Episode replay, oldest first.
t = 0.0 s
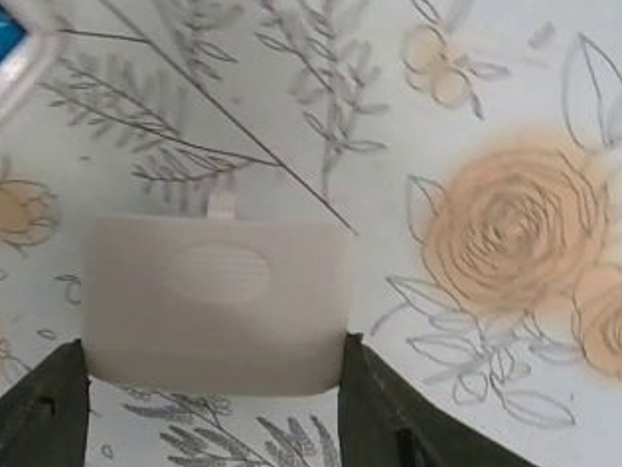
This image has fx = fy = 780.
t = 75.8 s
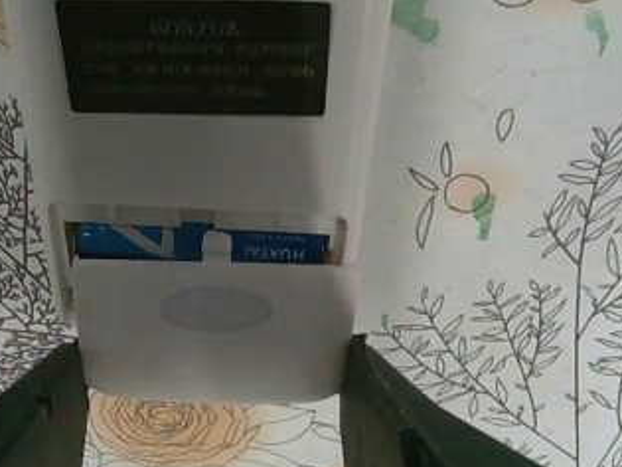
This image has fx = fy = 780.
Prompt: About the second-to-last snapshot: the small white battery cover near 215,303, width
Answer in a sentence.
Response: Edge to edge, the small white battery cover near 215,303 spans 3.5 centimeters.

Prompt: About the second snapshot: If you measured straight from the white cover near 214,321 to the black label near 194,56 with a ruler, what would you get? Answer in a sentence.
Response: In the real scene, the white cover near 214,321 and the black label near 194,56 are separated by 4.7 centimeters, point to point.

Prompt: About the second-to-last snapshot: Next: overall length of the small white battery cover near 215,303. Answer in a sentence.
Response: Taking its longest dimension, the small white battery cover near 215,303 measures about 5.1 centimeters.

